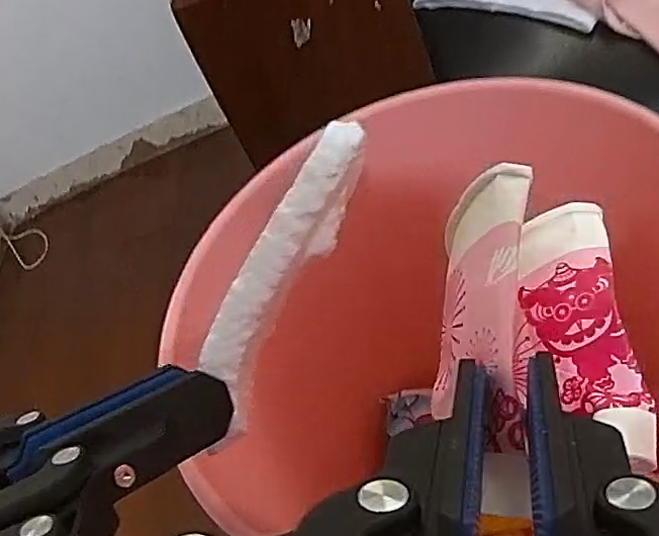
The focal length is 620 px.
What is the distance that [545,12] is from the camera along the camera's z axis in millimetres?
550

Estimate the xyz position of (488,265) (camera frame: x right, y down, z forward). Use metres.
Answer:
(0.035, 0.000, 0.135)

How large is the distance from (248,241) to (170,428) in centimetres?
14.8

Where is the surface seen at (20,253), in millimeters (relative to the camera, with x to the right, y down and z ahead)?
(-791, -19, 1438)

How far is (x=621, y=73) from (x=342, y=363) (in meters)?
0.372

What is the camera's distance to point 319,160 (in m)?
0.177

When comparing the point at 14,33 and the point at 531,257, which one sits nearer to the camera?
the point at 531,257

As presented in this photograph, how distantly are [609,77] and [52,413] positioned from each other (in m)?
1.038

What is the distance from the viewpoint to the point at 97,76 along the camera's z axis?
1297 millimetres

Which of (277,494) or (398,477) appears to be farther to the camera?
(277,494)

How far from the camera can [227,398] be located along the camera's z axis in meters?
0.162

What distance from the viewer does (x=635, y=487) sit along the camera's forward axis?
75 mm

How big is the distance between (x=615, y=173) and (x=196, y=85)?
122.8cm

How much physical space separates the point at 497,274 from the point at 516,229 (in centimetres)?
1.2

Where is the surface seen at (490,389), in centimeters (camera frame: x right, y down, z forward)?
(3.2, 2.5, 12.3)

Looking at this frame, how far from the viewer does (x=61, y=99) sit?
1330mm

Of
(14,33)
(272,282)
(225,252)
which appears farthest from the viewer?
(14,33)

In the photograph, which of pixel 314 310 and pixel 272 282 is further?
pixel 314 310

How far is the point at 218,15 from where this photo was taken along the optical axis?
0.453 meters

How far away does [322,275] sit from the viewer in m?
0.313

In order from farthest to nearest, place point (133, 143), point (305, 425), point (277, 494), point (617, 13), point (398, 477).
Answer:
point (133, 143), point (617, 13), point (305, 425), point (277, 494), point (398, 477)

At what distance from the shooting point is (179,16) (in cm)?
45.0

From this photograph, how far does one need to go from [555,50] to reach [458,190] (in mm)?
317
